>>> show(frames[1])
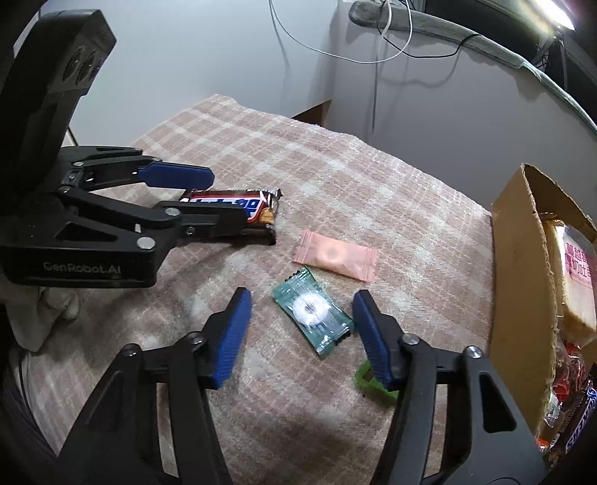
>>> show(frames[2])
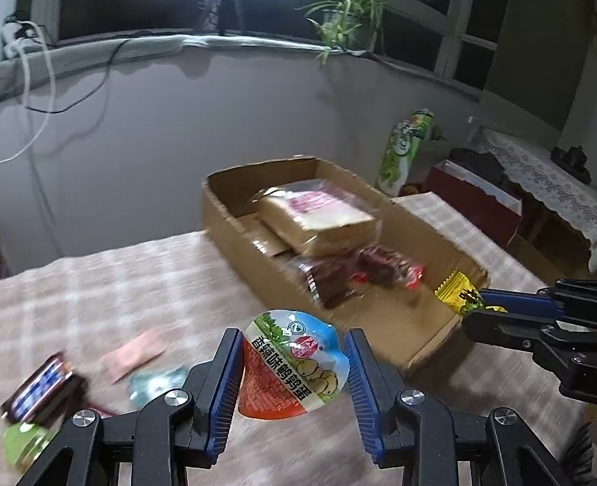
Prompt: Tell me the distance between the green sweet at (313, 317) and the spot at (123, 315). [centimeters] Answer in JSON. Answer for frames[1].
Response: {"value_cm": 12}

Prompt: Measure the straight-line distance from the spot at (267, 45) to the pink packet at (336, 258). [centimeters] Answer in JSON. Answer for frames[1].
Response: {"value_cm": 42}

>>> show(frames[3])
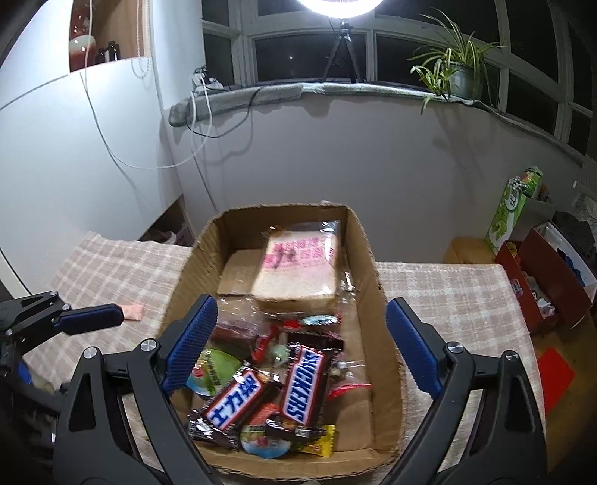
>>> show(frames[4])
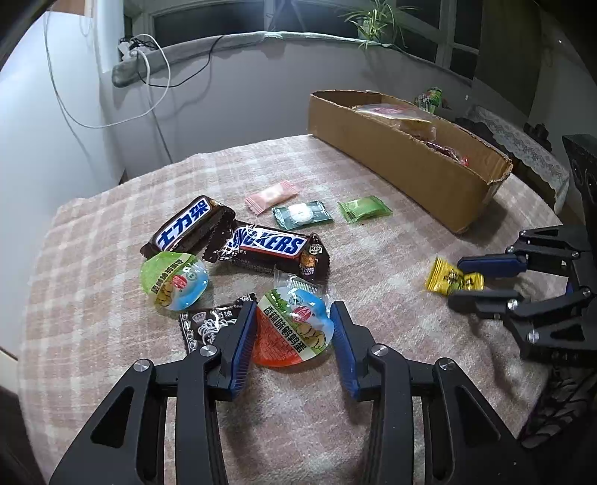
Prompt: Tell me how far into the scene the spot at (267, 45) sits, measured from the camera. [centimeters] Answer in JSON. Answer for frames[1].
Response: {"value_cm": 32}

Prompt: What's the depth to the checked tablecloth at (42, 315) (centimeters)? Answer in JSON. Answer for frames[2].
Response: {"value_cm": 20}

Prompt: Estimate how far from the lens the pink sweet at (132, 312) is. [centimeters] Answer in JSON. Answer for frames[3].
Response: {"value_cm": 22}

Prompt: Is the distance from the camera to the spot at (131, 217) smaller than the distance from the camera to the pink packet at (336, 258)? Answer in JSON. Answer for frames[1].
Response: {"value": true}

